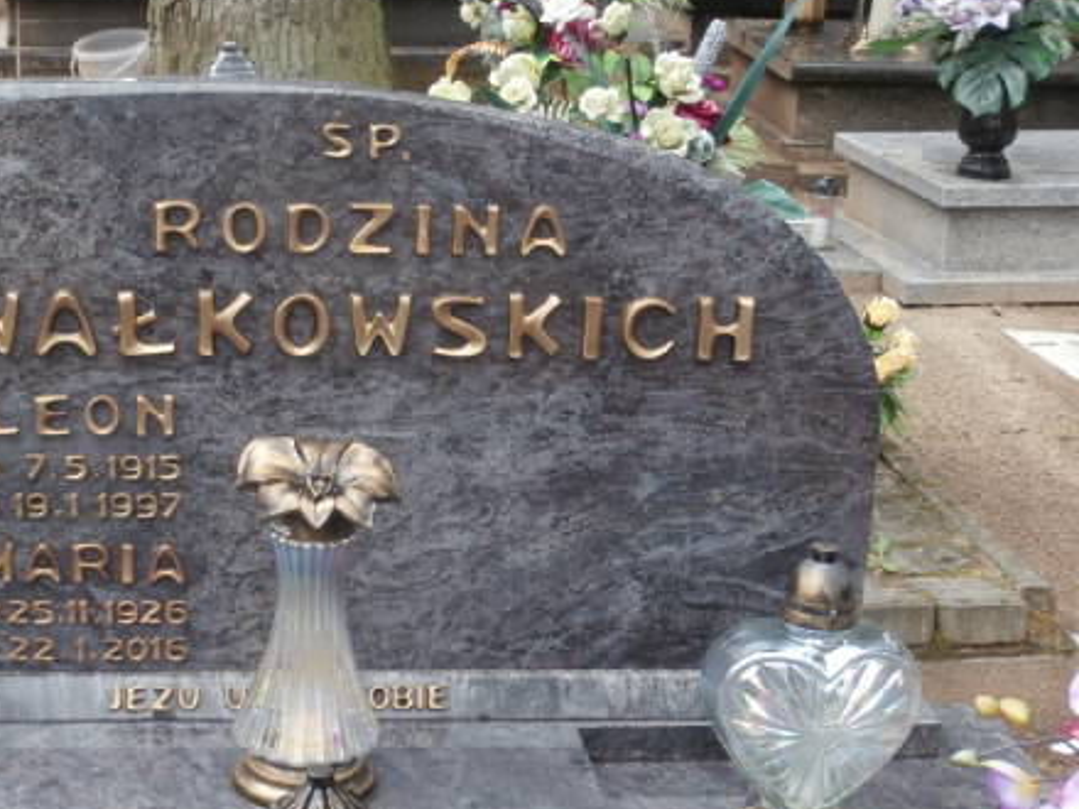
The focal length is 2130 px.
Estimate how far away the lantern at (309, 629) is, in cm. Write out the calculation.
Edge pixels: (279, 435), (277, 801)
Physical size ≈ 29.0 cm
Size in the image = √((279 − 277)² + (801 − 435)²) = 366 px
Depth = focal length × physical size / size in the image = 2130 × 29.0 / 366 = 168.8 cm
